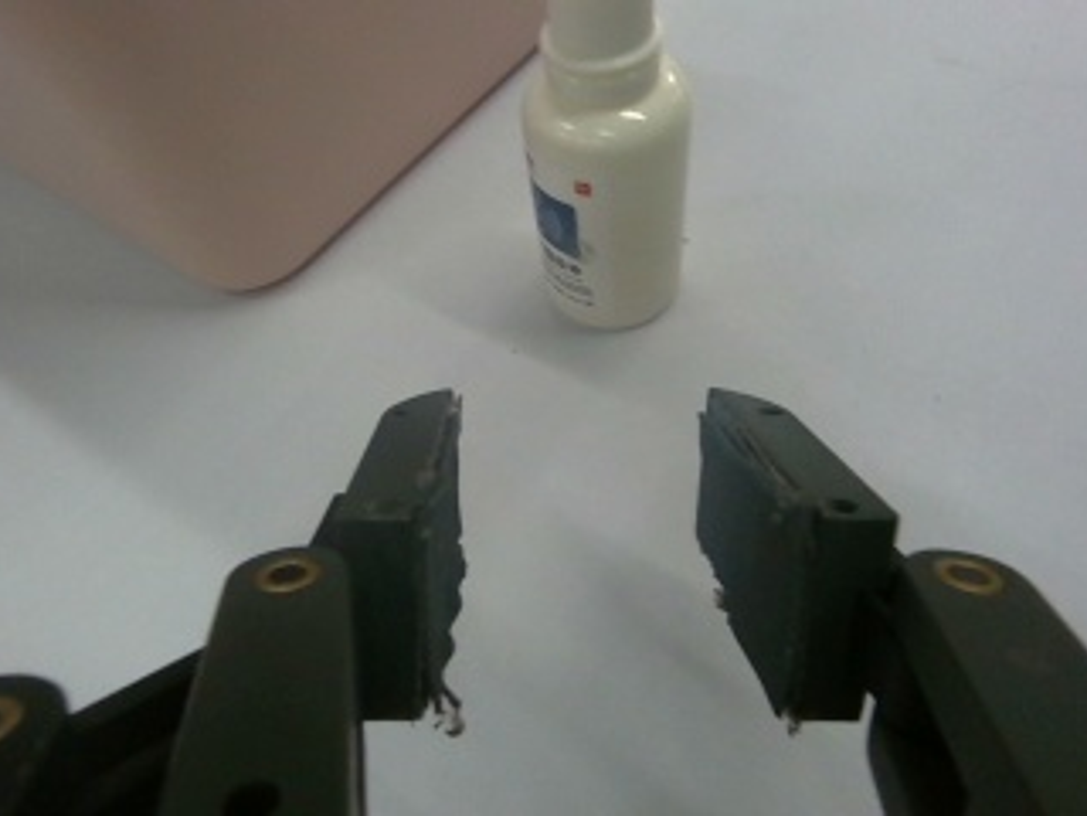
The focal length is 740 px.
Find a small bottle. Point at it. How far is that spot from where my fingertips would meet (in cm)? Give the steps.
Where the fingertips would meet: at (576, 450), depth ≈ 11.2 cm
Small bottle: at (606, 188), depth ≈ 13.1 cm
Forward = object depth − fingertip depth = 13.1 − 11.2 = 1.9 cm
Right of the fingertips ≈ 0.7 cm
Down from the fingertips ≈ -4.5 cm
Total distance = √(forward² + right² + down²) = √(1.9² + 0.7² + (-4.5)²) = 4.9 cm
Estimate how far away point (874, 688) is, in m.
0.071
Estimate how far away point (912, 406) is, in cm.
14.7
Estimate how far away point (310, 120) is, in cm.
16.6
